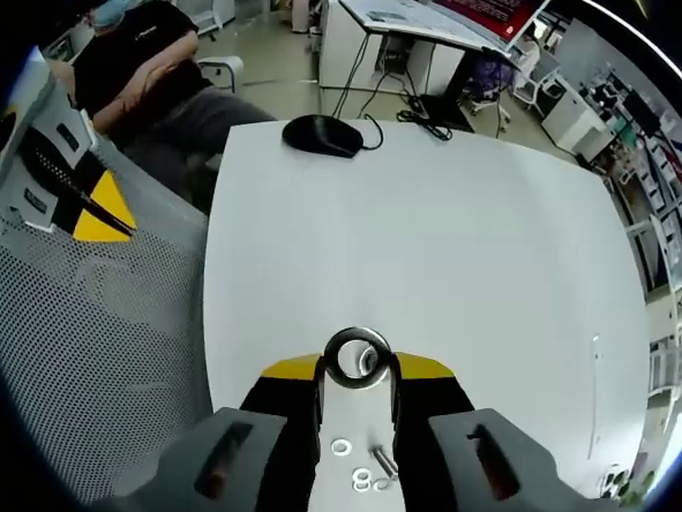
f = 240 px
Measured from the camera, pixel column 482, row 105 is 177.4 centimetres away.
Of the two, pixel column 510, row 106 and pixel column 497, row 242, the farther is pixel column 510, row 106.
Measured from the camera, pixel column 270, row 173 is 28.8 centimetres away.
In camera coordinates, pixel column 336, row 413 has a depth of 19.5 centimetres.
